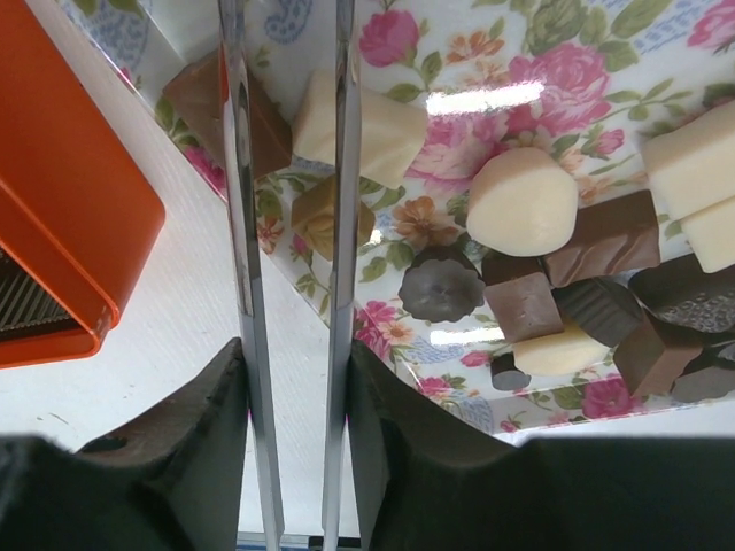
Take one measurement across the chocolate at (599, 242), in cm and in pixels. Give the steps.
True span ≈ 2.3 cm
Opposite edges: (592, 206), (607, 275)
Apparent span = √((607 − 592)² + (275 − 206)²) = 71 px
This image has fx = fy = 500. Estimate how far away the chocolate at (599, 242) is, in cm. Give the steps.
Depth = focal length × true span ÷ apparent span = 500 × 2.3 ÷ 71 = 16.2 cm
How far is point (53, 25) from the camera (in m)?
0.140
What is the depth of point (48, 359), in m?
0.162
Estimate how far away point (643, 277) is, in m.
0.179
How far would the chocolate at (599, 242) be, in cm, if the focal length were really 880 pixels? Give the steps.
Depth = focal length × true span ÷ apparent span = 880 × 2.3 ÷ 71 = 28.5 cm
